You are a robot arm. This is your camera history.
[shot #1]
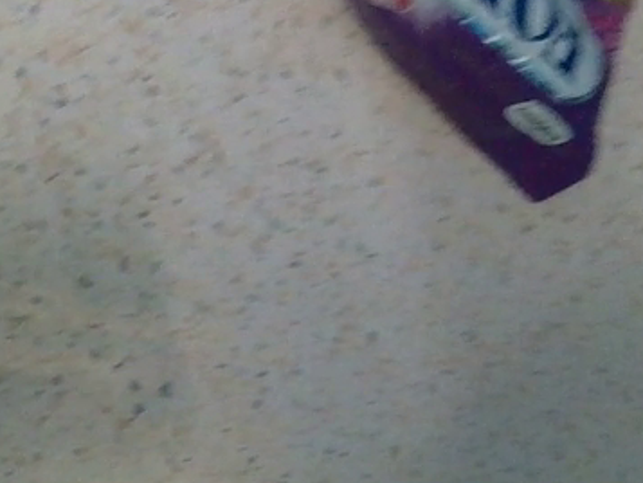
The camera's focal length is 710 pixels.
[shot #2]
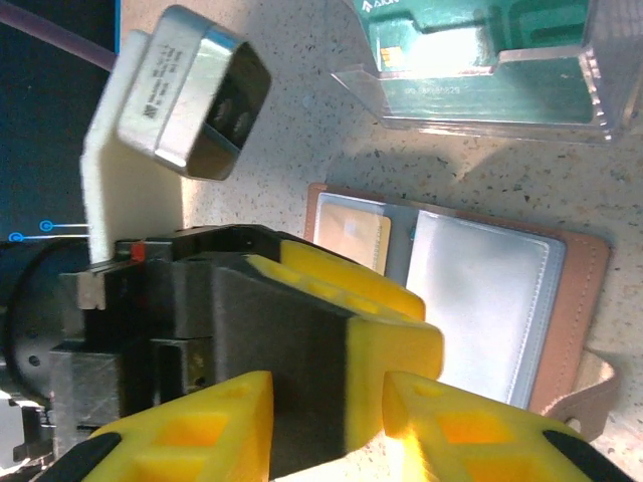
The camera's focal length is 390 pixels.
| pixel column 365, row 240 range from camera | 20.5 cm |
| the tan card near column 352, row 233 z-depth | 21.2 cm |
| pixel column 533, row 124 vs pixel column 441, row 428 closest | pixel column 441, row 428 |
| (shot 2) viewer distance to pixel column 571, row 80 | 11.5 cm |
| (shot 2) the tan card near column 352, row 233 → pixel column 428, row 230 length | 4.6 cm |
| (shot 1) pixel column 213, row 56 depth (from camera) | 19.4 cm |
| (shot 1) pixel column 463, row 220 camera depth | 24.3 cm |
